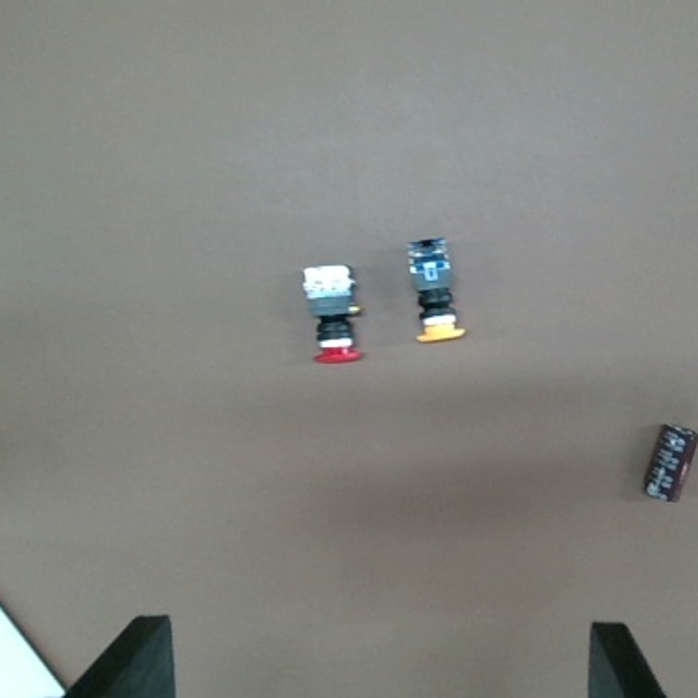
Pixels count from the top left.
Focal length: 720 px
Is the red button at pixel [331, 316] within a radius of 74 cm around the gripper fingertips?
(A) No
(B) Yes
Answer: B
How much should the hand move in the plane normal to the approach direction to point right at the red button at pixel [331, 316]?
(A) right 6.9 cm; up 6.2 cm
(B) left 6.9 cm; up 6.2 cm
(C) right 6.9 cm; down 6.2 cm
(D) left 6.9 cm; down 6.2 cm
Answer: B
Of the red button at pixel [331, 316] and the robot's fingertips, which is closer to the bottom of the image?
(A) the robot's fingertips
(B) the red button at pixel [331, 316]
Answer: A
